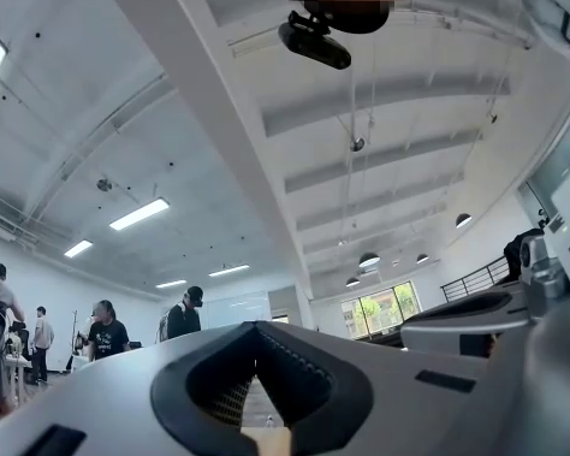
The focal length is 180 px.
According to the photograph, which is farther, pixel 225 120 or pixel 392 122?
pixel 392 122

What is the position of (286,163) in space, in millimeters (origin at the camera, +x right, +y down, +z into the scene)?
(53, -1227, 3355)

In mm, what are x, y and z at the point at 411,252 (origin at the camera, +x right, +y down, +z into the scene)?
(5153, 911, 6758)

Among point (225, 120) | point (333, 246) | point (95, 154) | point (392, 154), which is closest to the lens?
point (225, 120)

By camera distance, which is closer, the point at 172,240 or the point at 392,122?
the point at 392,122

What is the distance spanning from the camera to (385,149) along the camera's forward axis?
3.55 meters

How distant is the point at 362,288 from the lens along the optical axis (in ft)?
21.97

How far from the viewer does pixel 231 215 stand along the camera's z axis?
412.0 cm

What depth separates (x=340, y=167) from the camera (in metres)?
3.70

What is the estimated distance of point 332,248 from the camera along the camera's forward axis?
635.9 centimetres

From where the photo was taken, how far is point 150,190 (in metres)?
2.82

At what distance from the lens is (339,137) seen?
305.6 centimetres

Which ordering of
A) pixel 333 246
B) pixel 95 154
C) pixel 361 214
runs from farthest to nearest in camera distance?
pixel 333 246
pixel 361 214
pixel 95 154

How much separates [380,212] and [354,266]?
9.353 feet

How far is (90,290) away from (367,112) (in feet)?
25.77

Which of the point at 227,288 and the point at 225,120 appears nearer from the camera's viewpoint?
the point at 225,120

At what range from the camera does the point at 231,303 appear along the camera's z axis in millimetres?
5420

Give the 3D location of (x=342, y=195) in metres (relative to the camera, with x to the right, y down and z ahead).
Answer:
(1.424, -0.805, 4.486)

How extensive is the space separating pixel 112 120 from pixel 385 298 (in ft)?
28.54

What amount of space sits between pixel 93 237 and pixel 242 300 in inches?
189.93

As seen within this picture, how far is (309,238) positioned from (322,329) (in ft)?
11.97

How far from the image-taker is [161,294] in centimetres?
542.4

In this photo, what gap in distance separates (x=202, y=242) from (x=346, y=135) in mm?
4327
